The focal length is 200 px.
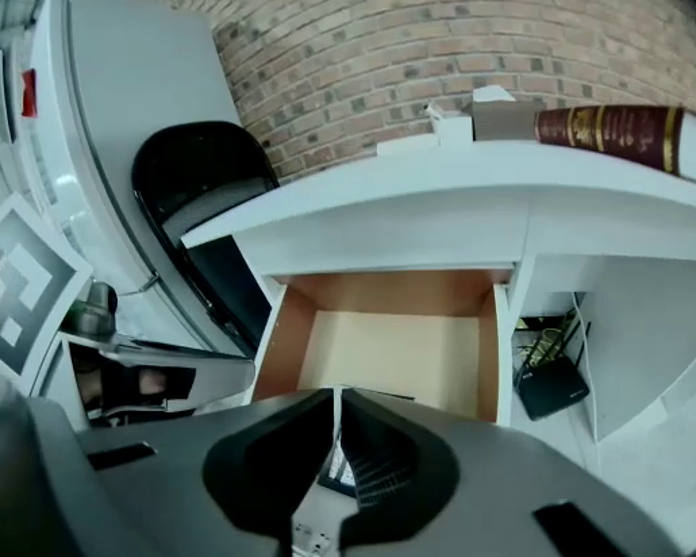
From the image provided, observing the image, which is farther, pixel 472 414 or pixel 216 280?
pixel 216 280

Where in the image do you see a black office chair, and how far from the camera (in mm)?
(200,176), 399 mm

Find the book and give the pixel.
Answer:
(620, 129)

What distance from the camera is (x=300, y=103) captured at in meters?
0.556

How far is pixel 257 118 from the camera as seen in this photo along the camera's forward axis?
610mm

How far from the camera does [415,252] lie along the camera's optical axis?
0.175 meters

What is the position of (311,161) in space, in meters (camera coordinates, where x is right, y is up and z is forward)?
(-0.128, 0.419, 0.672)

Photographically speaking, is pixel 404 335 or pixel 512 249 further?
pixel 404 335

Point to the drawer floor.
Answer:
(395, 346)

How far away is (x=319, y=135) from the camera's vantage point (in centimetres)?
61.1

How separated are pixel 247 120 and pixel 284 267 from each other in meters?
0.764

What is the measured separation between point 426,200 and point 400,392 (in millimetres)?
239

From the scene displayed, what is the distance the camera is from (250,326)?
1.554ft

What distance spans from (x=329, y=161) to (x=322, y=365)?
647 mm

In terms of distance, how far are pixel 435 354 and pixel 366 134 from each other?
25.37 inches

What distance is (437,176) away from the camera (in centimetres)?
9.0

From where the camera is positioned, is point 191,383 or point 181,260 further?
point 181,260

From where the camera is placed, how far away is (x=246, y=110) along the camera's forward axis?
596 mm

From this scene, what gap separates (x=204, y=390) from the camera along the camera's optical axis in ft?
0.318

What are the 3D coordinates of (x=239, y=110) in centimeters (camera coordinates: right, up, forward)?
(-40.5, 64.9, 59.9)
